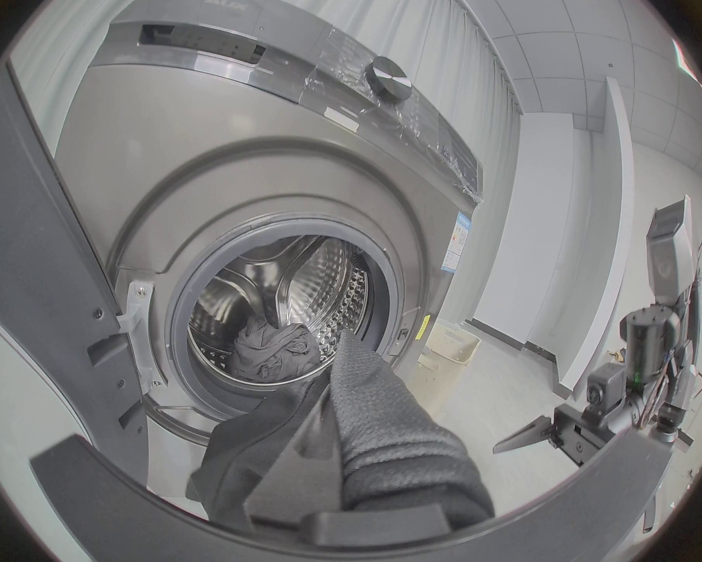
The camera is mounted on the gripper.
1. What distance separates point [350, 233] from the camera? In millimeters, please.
The depth is 220 millimeters.
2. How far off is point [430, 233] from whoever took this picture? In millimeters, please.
Around 297 millimeters.
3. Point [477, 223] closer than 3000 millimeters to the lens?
Yes.
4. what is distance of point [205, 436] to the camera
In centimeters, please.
Depth: 20.4 centimeters.
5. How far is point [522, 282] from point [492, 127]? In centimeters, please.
About 163.5 centimeters apart.
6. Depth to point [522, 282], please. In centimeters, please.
The depth is 184.7 centimeters.
